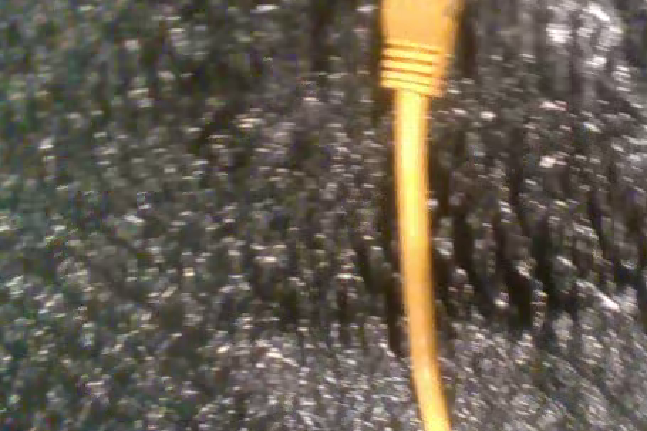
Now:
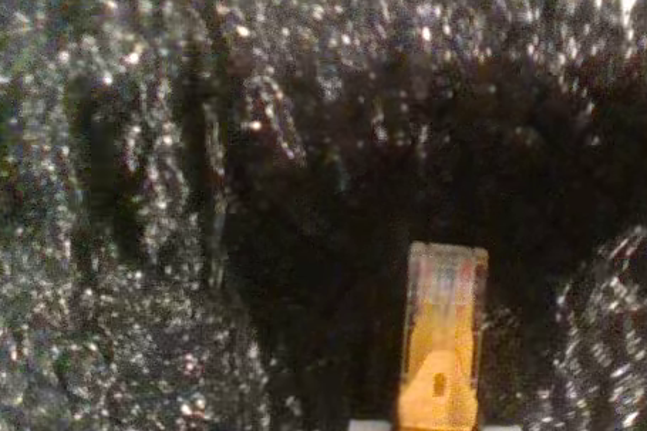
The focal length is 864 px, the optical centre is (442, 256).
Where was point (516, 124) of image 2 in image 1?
out of view
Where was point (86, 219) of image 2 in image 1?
out of view
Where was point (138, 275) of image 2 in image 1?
out of view
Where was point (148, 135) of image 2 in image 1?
out of view
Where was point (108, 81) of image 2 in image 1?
out of view
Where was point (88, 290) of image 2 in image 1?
out of view
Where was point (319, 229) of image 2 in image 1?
out of view
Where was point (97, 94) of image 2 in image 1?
out of view
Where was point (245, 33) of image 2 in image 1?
out of view
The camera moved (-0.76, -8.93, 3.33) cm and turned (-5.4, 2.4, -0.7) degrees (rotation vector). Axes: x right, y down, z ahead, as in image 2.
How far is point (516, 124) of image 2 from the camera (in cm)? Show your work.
In image 1: out of view, so can't triangulate
Depth by eye: about 12.7 cm
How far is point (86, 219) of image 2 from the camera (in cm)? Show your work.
In image 1: out of view, so can't triangulate
Depth by eye: about 12.6 cm
